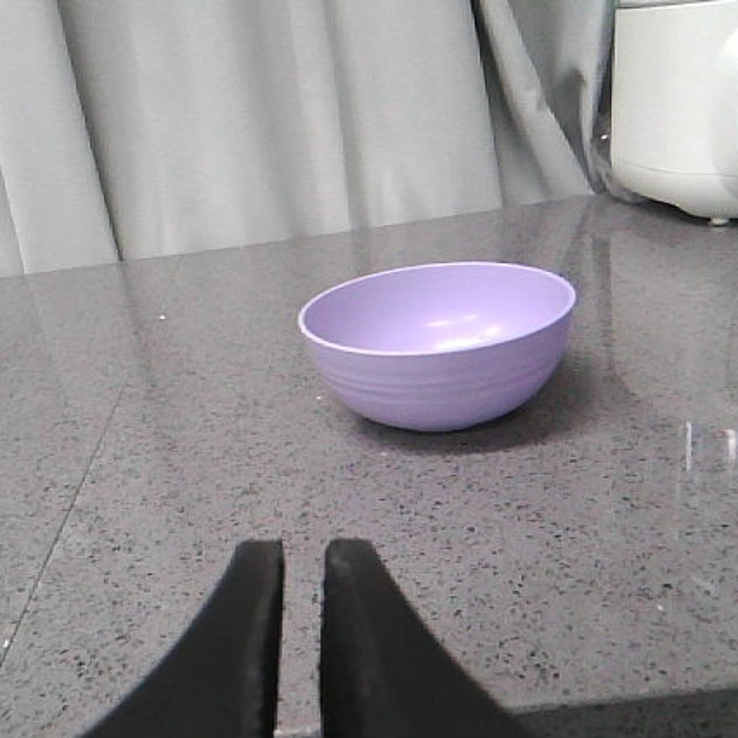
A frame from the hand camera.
<question>How much do the fingers need to go left or right to get in line with the bowl near (x=420, y=376) (cm)? Answer in JSON. Positive means left.</question>
<answer>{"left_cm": -5.2}</answer>
<question>How far in the gripper's pointing direction does the bowl near (x=420, y=376) lie beyond the fingertips (cm)? Answer in JSON.</question>
<answer>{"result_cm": 24.4}</answer>
